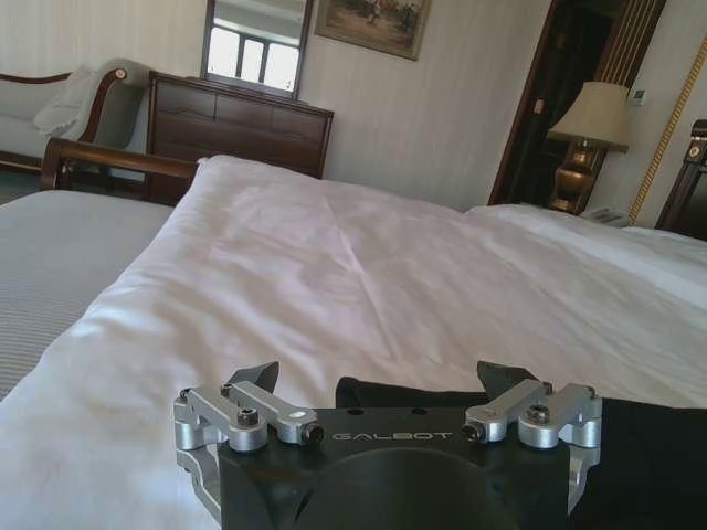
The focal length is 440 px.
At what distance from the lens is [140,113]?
9.828 feet

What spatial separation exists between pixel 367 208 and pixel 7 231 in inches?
32.21

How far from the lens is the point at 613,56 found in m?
2.626

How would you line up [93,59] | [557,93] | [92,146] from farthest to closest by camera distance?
1. [557,93]
2. [93,59]
3. [92,146]

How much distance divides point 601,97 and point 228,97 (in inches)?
85.23

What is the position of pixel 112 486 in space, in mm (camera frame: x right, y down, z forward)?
(-132, 117, 234)

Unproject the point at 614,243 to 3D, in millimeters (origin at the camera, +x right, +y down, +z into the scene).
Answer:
(718, -77, 1204)

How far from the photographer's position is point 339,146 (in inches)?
136.05

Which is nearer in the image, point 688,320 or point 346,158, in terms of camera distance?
point 688,320

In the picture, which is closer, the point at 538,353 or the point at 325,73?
the point at 538,353

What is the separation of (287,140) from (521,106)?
6.422 ft

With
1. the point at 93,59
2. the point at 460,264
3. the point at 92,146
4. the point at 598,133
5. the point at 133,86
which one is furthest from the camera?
the point at 93,59

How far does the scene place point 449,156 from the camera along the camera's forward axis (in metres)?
3.651

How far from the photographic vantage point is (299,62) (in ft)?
10.310

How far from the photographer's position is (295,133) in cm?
289.5

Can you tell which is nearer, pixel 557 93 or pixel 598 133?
pixel 598 133

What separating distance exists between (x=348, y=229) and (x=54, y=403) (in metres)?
0.620

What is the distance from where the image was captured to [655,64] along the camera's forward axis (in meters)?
2.357

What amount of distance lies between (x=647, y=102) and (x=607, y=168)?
39.2 cm

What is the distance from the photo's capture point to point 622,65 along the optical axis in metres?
2.553

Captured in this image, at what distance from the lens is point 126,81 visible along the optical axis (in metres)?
2.408

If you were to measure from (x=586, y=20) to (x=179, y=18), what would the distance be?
2.934 meters

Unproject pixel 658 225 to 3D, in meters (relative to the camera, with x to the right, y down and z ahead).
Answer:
(1.479, -0.222, 2.115)
